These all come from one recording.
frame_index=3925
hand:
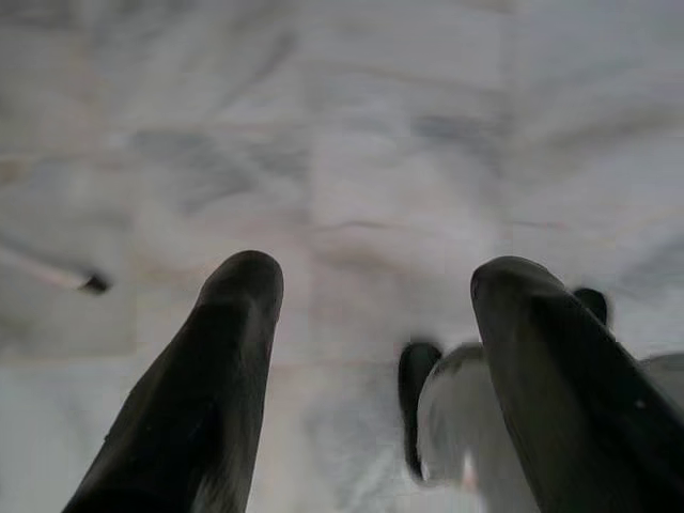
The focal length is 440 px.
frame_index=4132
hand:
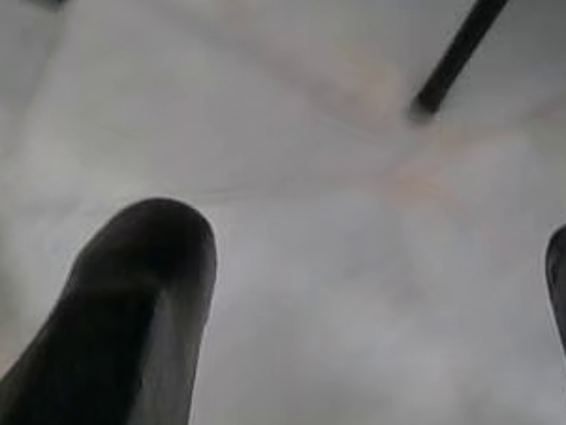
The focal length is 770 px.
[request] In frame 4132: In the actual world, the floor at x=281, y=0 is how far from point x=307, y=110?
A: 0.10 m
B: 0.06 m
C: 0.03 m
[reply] A
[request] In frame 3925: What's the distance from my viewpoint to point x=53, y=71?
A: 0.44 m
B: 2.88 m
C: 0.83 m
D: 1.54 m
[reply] C
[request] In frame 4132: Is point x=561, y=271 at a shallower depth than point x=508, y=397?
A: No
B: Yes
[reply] B
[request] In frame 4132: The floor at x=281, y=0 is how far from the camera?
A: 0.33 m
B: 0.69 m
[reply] B
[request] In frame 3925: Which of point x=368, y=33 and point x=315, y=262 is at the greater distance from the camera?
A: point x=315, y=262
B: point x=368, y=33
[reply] B
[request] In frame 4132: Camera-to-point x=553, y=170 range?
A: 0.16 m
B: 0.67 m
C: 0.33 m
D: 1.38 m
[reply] B
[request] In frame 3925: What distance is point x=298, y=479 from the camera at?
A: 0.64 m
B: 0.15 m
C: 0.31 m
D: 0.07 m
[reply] A
